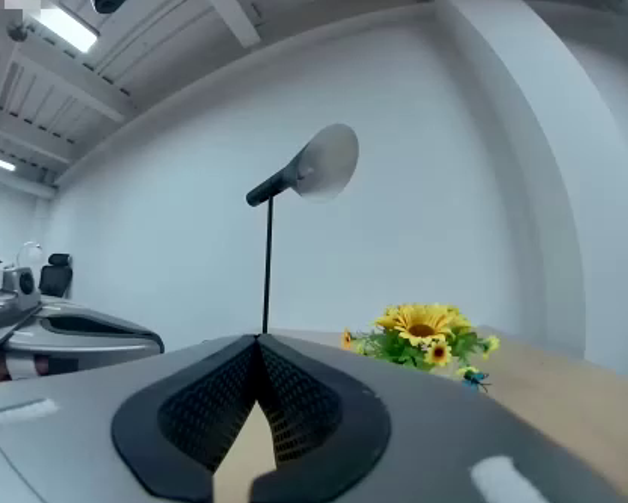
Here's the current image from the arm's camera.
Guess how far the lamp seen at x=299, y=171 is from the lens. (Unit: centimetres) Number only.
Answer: 39.7
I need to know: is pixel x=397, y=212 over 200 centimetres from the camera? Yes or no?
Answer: No
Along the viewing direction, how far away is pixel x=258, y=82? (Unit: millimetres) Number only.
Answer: 1434
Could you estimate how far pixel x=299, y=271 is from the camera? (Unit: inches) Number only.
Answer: 47.0
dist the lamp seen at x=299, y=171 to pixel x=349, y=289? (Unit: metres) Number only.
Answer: 0.830
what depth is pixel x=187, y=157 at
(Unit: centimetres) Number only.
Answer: 148.1
